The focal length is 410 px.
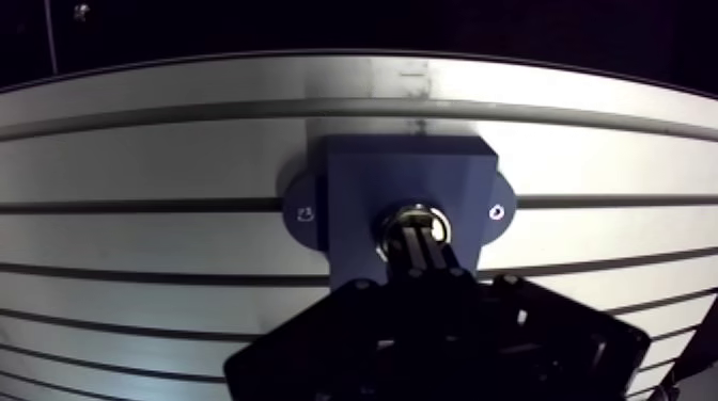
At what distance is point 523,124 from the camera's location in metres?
0.188

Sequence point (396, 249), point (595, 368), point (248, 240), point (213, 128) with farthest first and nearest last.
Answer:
point (248, 240) > point (213, 128) > point (396, 249) > point (595, 368)

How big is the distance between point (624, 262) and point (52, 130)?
376 millimetres

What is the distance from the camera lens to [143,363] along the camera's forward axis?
0.883 feet

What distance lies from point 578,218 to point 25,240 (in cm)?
35.4

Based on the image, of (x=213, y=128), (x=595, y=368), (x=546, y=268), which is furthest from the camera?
(x=546, y=268)

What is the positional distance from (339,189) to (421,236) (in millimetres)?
40

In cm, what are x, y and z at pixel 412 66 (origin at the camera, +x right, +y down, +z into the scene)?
(3.1, -6.2, 17.4)

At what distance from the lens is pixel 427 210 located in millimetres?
176

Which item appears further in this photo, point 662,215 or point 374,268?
point 662,215

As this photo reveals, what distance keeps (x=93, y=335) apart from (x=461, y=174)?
0.277 m

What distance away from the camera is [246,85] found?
0.176m

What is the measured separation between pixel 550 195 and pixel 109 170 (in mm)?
245

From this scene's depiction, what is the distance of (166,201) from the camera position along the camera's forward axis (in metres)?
0.209

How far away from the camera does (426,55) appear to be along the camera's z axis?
17.3 centimetres

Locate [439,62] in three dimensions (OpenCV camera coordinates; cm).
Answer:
(4.3, -6.4, 17.3)

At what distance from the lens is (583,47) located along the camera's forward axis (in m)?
0.171

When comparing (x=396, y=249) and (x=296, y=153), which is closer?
(x=396, y=249)

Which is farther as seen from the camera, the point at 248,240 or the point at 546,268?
the point at 546,268

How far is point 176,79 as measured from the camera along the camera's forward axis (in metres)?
0.172

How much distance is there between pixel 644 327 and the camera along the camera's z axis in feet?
0.904

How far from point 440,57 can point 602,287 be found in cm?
20.3

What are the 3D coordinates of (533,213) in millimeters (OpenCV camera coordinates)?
(107, 5, 214)
